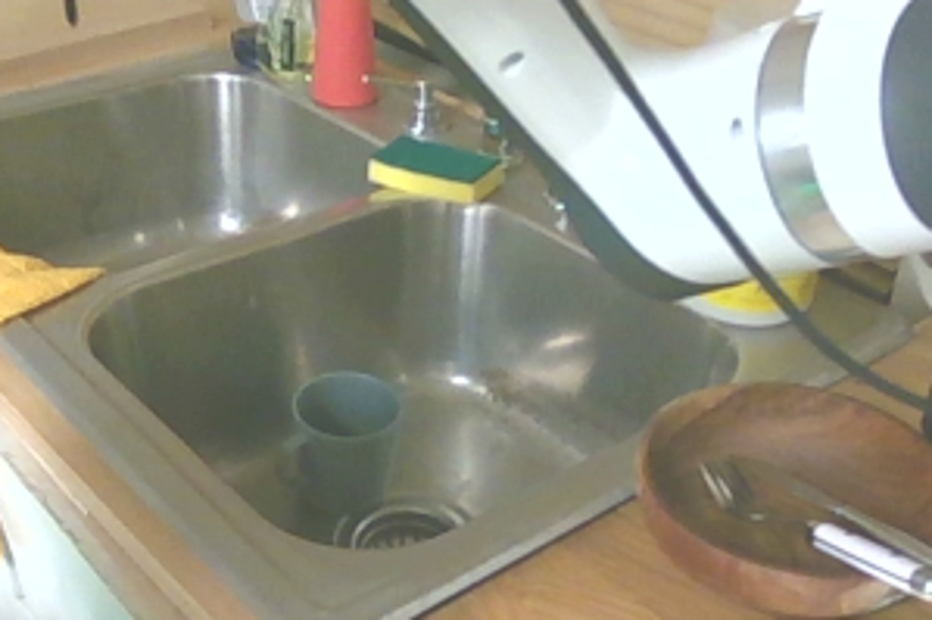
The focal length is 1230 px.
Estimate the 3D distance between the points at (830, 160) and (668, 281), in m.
0.107
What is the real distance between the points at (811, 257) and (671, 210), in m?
0.056
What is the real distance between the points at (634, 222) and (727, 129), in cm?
5.8
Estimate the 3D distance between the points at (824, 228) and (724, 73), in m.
0.070
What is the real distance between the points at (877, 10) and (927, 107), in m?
0.040
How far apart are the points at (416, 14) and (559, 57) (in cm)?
5.8
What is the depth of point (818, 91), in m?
0.417
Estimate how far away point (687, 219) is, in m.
0.474
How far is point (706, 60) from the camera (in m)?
0.470
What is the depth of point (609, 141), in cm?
48.5
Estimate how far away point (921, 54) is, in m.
0.401
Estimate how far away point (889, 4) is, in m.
0.414
